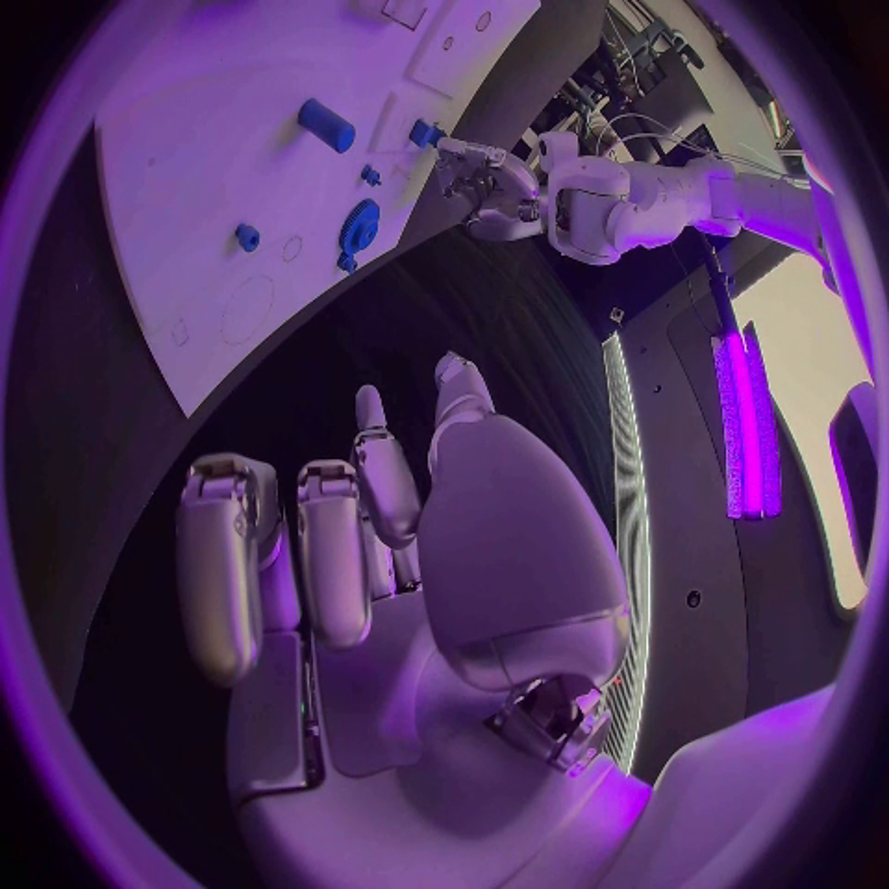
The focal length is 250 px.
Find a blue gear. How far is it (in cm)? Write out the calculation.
Location: (360, 230)
Edge pixels: (341, 267), (373, 202)
Apparent size = sqrt((373 - 341)^2 + (267 - 202)^2) = 72 px
Actual size ≈ 7.7 cm
Depth = focal length * actual size / apparent size = 250 * 7.7 / 72 = 26.7 cm
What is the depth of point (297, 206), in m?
0.155
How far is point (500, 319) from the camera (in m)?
1.110
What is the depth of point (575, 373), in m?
1.488
